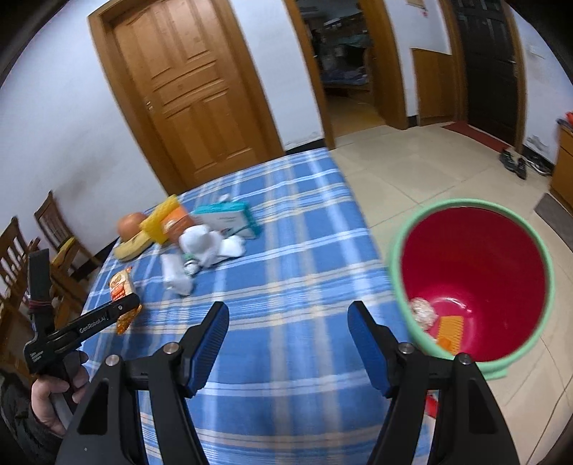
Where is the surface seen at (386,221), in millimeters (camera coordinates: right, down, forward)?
(488, -135, 1003)

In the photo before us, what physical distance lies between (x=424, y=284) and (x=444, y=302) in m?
0.071

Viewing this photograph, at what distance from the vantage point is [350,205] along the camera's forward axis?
274 millimetres

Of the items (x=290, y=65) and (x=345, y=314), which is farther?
(x=290, y=65)

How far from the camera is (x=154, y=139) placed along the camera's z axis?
132.8 cm

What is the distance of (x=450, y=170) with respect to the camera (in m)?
1.137

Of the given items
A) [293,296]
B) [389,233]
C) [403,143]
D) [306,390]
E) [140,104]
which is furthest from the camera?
[403,143]

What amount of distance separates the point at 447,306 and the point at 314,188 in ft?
1.206

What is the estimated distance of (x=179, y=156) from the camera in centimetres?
157.0

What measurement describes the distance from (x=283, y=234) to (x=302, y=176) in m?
0.141

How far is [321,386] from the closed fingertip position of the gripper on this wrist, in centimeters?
7.6

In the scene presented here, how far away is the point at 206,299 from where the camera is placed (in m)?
0.237

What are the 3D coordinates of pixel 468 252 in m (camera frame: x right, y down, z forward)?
(0.319, 0.007, 0.289)

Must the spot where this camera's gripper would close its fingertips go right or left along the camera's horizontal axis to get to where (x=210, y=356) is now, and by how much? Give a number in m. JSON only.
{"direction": "left", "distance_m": 0.035}

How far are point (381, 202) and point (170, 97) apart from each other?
170.0 centimetres

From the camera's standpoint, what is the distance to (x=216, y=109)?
1418 millimetres

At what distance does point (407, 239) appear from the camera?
0.251 meters

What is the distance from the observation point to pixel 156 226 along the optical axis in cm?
29.9

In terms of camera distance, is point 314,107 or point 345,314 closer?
point 345,314

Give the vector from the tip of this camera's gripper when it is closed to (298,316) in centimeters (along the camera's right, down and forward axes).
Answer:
(0.9, 2.5, 6.5)

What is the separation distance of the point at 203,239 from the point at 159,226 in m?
0.129

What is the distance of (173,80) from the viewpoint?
1.141 metres

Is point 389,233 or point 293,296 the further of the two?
point 389,233

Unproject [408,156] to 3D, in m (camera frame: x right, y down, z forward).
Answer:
(0.906, -0.689, 1.367)

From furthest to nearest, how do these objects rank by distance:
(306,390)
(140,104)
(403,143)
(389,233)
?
(403,143) → (140,104) → (389,233) → (306,390)

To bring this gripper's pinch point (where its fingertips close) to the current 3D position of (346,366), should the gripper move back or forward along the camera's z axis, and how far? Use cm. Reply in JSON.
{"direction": "forward", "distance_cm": 2.1}

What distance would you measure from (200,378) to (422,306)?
42.4 cm
